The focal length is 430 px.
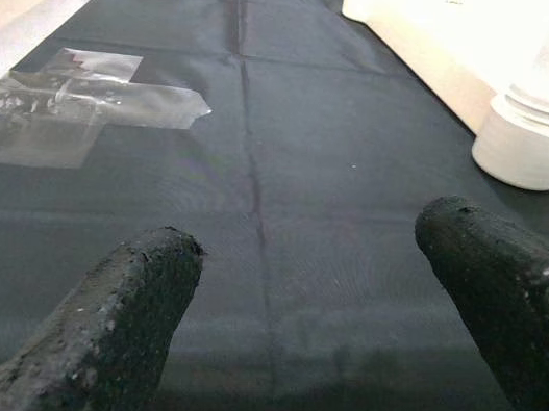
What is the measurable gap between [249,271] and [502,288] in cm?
11.2

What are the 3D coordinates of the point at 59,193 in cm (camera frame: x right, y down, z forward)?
(-9.5, -0.5, 18.9)

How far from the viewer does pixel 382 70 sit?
37.4 cm

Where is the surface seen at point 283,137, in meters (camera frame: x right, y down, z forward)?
(0.006, -0.041, 0.254)

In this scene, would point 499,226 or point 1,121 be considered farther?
point 1,121

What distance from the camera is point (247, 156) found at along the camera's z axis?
233 mm

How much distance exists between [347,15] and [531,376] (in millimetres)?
492

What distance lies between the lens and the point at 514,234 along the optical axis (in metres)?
0.074

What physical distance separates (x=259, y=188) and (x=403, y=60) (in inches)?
10.17

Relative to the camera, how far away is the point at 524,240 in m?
0.071

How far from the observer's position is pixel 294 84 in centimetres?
31.9

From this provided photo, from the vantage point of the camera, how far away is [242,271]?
0.552ft

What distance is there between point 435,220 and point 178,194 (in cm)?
13.4

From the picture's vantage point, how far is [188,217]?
188 mm

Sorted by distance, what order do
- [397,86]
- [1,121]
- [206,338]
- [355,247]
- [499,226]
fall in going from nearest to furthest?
[499,226] → [206,338] → [355,247] → [1,121] → [397,86]

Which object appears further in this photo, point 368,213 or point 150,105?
point 150,105

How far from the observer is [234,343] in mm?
144

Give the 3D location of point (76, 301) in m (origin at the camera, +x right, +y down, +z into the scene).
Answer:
(-0.031, 0.015, 0.067)

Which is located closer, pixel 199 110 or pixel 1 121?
pixel 1 121

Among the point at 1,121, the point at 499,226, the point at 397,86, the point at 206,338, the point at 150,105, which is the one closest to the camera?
the point at 499,226

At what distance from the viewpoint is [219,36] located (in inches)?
14.81

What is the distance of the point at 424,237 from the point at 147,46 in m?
0.306

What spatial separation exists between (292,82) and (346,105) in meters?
0.048
